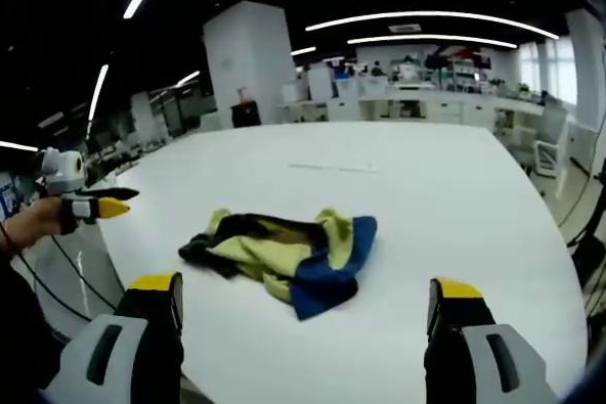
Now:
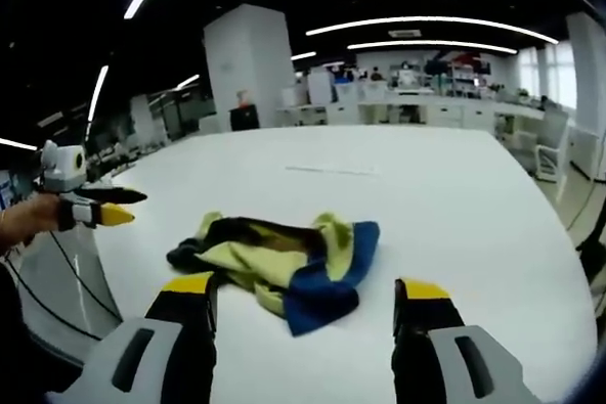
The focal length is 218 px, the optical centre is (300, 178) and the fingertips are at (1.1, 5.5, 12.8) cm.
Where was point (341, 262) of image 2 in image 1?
[342, 253]
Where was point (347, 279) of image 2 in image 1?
[347, 268]
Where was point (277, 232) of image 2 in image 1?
[283, 227]
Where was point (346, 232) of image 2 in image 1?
[346, 226]
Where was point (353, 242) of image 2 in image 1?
[353, 235]
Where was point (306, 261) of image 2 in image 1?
[310, 252]
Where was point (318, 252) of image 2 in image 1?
[321, 244]
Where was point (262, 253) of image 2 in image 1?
[269, 245]
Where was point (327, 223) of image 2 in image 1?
[328, 217]
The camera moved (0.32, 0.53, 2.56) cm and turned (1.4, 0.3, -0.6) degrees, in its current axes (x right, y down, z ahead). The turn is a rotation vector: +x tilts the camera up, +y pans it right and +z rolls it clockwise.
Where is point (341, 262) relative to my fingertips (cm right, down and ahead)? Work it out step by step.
Match in image 1: (342, 253)
Lens distortion: small
Corrected for the turn = (342, 253) rotated by (-1.4, -0.3, 0.6) degrees = (340, 259)
Parallax in y = 259 − 262 = -3 px, too small to triangulate
Estimated depth ≈ 24.9 cm
Right of the camera ≈ 5.0 cm
Down from the camera ≈ 10.3 cm
From the fingertips = (right, down, depth) − fingertips = (5.0, 10.3, 24.9) − (1.1, 5.5, 12.8) = (3.9, 4.8, 12.1) cm
Between the fingers? no
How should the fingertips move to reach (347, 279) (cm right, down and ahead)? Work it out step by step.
Match in image 1: (347, 268)
Lens distortion: small
Corrected for the turn = (347, 268) rotated by (-1.4, -0.3, 0.6) degrees = (345, 275)
Parallax in y = 275 − 279 = -4 px, too small to triangulate
Estimated depth ≈ 21.3 cm
Right of the camera ≈ 5.1 cm
Down from the camera ≈ 11.0 cm
From the fingertips = (right, down, depth) − fingertips = (5.1, 11.0, 21.3) − (1.1, 5.5, 12.8) = (4.0, 5.5, 8.5) cm
Between the fingers? no
